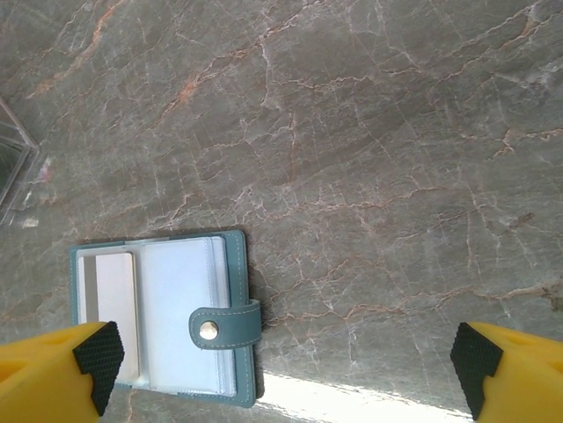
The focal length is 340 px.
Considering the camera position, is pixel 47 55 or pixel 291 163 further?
pixel 47 55

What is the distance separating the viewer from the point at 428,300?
0.551ft

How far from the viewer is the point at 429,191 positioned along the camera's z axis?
17.0cm

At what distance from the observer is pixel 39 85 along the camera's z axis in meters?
0.305

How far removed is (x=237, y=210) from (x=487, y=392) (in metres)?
0.161

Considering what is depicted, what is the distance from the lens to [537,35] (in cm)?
15.4

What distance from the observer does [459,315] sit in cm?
16.2

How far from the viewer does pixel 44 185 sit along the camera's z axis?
0.971 ft

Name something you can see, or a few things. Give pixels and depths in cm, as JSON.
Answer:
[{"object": "pale card", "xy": [113, 307], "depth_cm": 24.2}, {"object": "desk", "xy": [352, 132], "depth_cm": 18.7}, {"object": "wallet", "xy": [176, 299], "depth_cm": 21.9}]

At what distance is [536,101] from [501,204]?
4.8cm

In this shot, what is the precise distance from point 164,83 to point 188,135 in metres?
0.046

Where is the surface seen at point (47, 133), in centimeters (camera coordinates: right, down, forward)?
(-20.8, -6.6, 29.8)

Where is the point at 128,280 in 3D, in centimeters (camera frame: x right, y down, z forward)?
(-10.8, 5.0, 23.8)

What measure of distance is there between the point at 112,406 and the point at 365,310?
0.681 ft

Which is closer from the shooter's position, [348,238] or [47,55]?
[348,238]

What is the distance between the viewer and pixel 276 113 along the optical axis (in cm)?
20.7

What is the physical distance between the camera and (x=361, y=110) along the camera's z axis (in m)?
0.185
